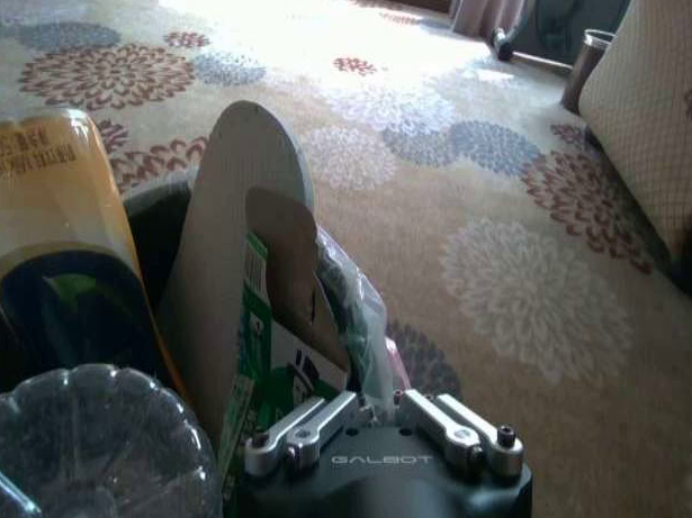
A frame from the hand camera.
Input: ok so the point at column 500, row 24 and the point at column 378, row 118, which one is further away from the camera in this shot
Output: the point at column 500, row 24
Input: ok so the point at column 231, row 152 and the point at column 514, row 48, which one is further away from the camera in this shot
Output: the point at column 514, row 48
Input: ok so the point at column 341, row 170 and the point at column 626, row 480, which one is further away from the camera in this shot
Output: the point at column 341, row 170
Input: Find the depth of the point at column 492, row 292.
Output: 84.3 centimeters
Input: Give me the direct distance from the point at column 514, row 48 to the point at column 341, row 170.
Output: 174.4 centimeters
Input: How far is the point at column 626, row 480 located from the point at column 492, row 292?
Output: 35.6 centimeters
